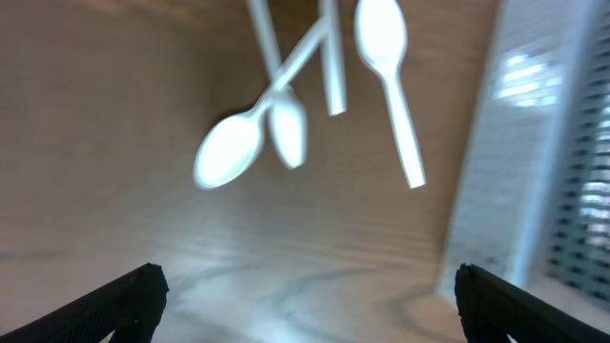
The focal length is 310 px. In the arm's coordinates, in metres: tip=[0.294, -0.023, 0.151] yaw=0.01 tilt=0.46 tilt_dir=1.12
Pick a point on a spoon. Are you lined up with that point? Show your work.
Spoon: at (379, 24)
Where the gripper would land: (263, 202)
Offset right in the image ≈ 0.092 m
Offset up in the image ≈ 0.146 m
Image right, in the arm's axes = (cos(yaw), sin(yaw)) = (cos(0.01), sin(0.01)) = (1.000, 0.010)
Image up, in the arm's axes = (-sin(yaw), cos(yaw)) = (-0.010, 1.000)
Move = offset right × image right + offset up × image up = 0.092 × (1.000, 0.010) + 0.146 × (-0.010, 1.000) = (0.091, 0.147) m
Target = tip + move = (0.294, -0.023) + (0.091, 0.147) = (0.385, 0.124) m
Length of the move = √(0.091² + 0.147²) = 0.173 m
Lined up (within 0.02 m)? 0.173 ≥ 0.02, so no
